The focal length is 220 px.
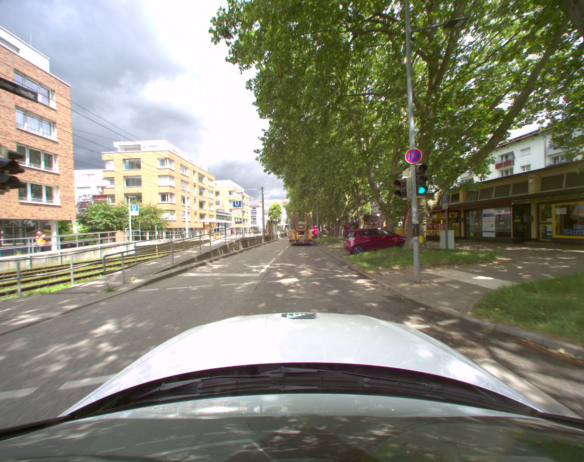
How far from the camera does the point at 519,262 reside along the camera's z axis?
7.36m

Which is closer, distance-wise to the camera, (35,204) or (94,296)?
(94,296)

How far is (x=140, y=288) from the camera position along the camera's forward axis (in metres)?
5.99

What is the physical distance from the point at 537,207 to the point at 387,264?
11002mm

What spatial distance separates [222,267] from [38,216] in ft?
64.2

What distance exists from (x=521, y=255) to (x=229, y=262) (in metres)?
12.3

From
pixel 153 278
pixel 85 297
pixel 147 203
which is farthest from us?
pixel 147 203

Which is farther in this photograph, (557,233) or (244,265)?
(557,233)

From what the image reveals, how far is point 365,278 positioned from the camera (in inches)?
280

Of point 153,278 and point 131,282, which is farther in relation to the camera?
point 153,278

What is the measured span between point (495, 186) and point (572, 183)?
12.6 feet

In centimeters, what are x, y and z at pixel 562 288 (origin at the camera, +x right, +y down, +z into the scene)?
(489, 107, 400)

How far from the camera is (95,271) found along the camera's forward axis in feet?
32.2

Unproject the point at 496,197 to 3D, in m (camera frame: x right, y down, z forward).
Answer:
(13.25, -2.07, 14.45)

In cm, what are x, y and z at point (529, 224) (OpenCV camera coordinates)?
(1331, -29, 1247)

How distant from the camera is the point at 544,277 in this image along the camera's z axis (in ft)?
15.4

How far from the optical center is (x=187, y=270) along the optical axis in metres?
8.76

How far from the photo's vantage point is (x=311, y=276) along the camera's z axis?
7.52 m

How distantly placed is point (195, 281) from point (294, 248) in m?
13.9

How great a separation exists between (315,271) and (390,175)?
6130 millimetres

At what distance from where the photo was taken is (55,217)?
742 inches

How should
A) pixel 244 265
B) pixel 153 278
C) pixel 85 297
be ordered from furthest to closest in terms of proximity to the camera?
pixel 244 265
pixel 153 278
pixel 85 297

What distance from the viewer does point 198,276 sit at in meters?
7.64
